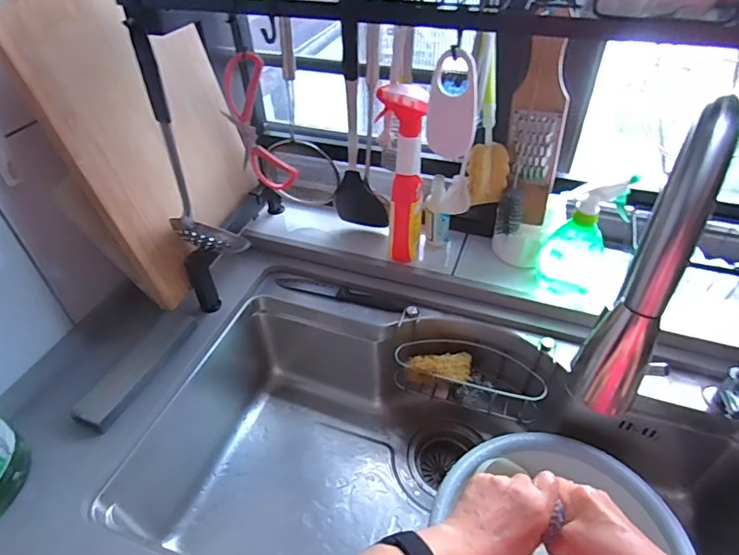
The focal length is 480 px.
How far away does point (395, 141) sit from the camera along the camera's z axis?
70.5cm

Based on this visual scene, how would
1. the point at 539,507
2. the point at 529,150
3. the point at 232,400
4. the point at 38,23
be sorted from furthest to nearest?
1. the point at 232,400
2. the point at 529,150
3. the point at 38,23
4. the point at 539,507

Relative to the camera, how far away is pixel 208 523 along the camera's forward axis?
739 mm

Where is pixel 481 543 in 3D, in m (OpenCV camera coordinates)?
(0.093, 0.219, 0.400)

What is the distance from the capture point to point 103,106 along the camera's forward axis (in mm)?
602

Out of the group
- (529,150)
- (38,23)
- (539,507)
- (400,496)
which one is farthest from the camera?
(400,496)

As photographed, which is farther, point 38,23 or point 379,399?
point 379,399

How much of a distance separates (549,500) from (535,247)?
417 mm

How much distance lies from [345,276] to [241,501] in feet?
1.30

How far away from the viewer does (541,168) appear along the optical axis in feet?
2.21

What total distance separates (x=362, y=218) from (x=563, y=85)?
37.1 cm

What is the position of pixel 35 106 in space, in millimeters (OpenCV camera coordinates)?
(-368, -188, 534)

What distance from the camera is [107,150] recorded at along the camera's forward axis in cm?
60.5

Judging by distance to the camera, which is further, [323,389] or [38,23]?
[323,389]

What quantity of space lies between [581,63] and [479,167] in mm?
177

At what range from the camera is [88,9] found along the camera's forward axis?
22.88 inches

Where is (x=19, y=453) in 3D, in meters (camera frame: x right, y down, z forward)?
(-0.417, 0.210, 0.578)

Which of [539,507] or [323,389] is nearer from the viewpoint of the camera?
[539,507]

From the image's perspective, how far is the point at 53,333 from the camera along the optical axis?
0.69 meters

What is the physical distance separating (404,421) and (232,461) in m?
0.30

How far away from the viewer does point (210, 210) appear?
78.3 cm

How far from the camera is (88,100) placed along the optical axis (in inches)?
23.05

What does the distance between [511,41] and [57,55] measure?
540mm
